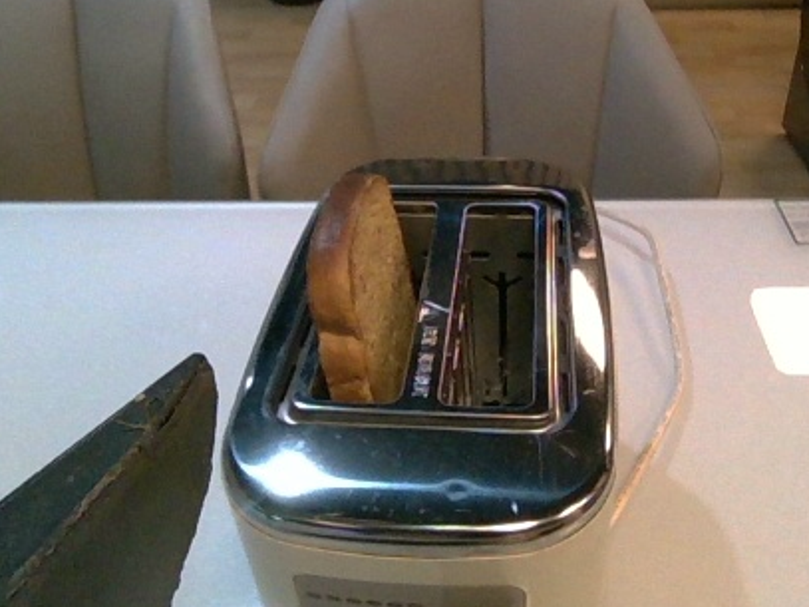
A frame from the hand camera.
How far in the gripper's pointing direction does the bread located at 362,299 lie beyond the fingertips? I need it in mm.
Approx. 194 millimeters.

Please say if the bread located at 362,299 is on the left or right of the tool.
The answer is left.

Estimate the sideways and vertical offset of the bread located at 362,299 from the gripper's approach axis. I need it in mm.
Move the gripper 56 millimeters left and 130 millimeters down.

